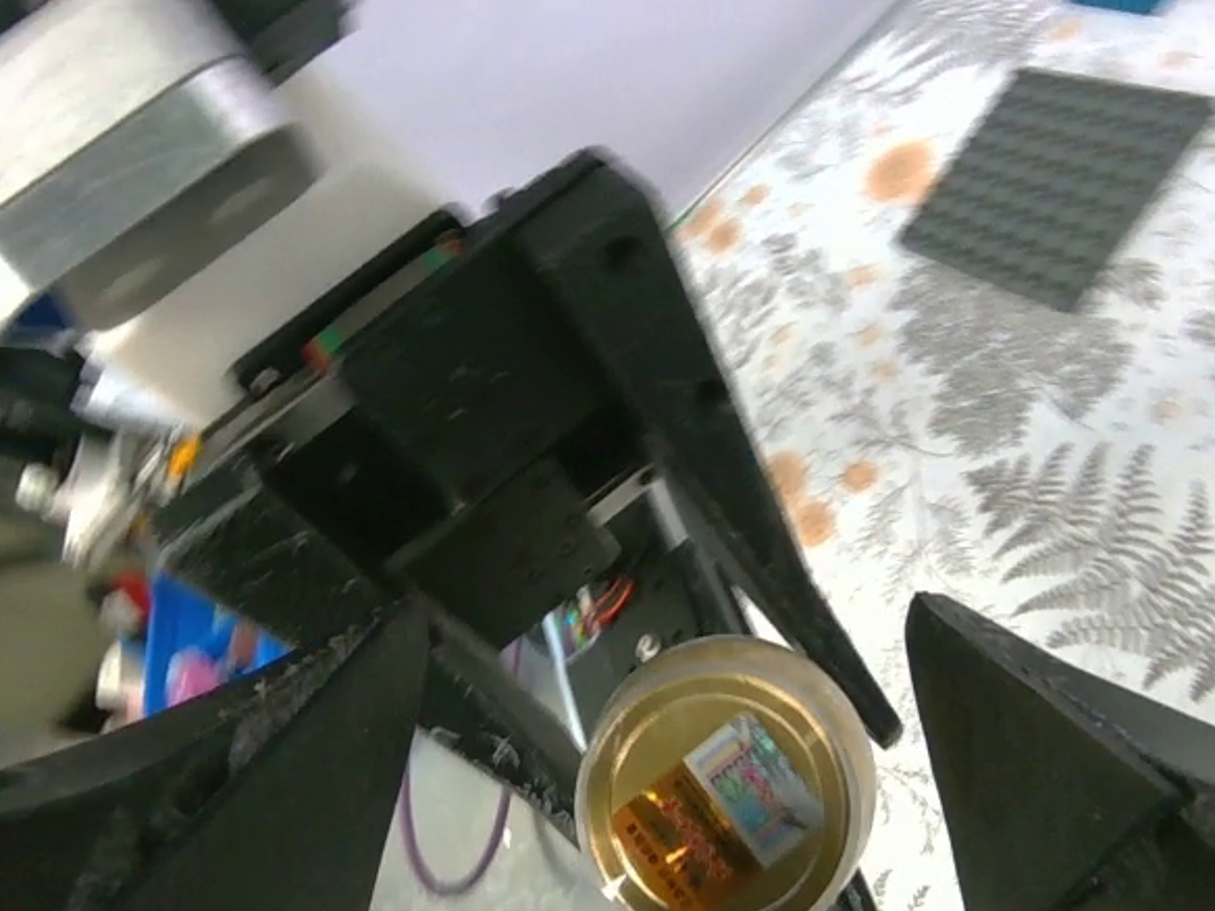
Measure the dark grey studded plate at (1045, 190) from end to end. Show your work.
True size ≈ 12.9 cm
Edge pixels: (982, 280), (1119, 84)
Size in the image = √((1119 - 982)² + (280 - 84)²) = 239 px
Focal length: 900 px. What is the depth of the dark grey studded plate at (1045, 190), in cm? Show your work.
Distance from the camera = focal length · true size / size in the image = 900 · 12.9 / 239 = 48.6 cm
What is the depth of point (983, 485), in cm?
46.8
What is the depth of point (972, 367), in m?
0.497
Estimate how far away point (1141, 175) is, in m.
0.465
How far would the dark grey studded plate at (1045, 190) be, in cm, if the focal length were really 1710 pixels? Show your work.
Distance from the camera = focal length · true size / size in the image = 1710 · 12.9 / 239 = 92.3 cm
